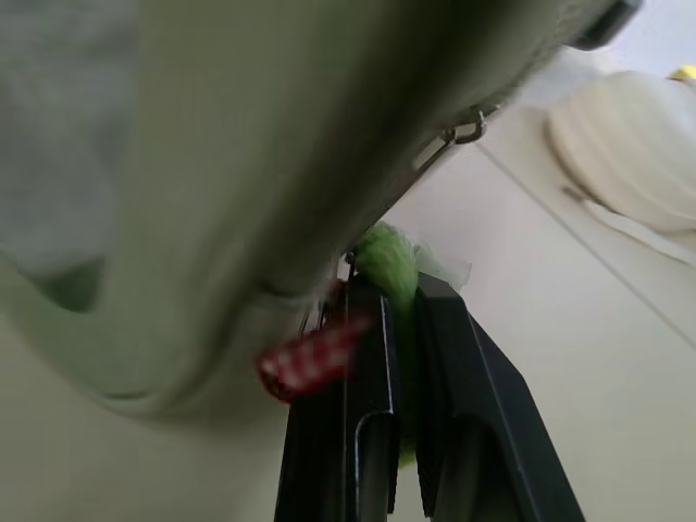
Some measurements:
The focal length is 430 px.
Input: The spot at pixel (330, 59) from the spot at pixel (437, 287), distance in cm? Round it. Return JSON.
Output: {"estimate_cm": 4}
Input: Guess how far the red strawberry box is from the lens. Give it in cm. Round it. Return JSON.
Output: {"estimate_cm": null}
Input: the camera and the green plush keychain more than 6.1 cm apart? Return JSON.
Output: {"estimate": true}
